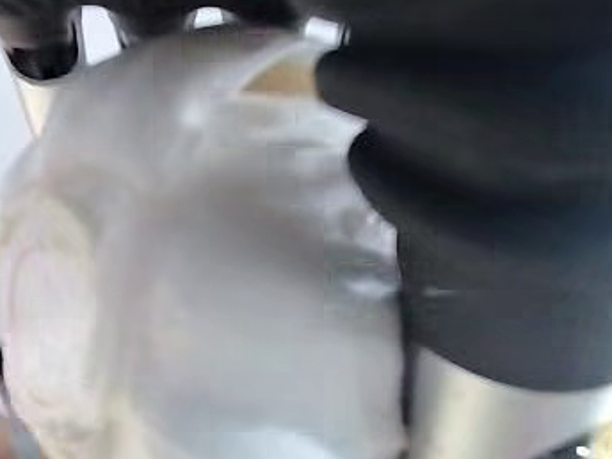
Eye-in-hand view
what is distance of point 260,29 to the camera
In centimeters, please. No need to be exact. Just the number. 10
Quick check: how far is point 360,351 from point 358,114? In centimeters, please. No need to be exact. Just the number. 4
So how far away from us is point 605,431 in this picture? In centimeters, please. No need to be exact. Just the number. 16
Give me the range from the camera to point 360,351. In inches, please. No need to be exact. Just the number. 4
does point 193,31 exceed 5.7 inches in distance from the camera nope
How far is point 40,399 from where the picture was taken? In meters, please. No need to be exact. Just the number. 0.10
